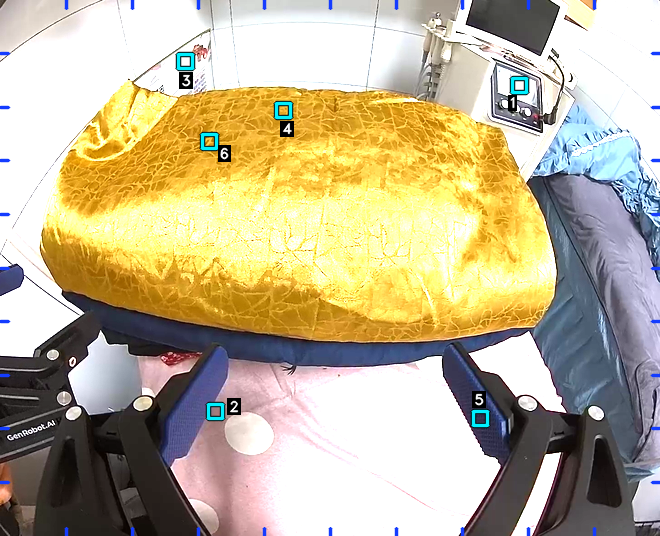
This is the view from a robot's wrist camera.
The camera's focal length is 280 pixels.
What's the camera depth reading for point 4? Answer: Along the camera's viewing axis, point 4 is 23.5 centimetres out.
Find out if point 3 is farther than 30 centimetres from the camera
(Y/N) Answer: Y
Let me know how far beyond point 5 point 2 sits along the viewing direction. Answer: The range offset of point 2 beyond point 5 is 29.2 centimetres.
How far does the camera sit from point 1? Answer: Looking through the camera, point 1 is about 52.9 centimetres away.
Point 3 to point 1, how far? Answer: distance from point 3 to point 1 is roughly 106.7 centimetres
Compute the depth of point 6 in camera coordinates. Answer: The camera's distance to point 6 comes out to 20.8 centimetres.
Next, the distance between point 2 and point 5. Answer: Straight-line distance, point 2 to point 5: 40.8 centimetres.
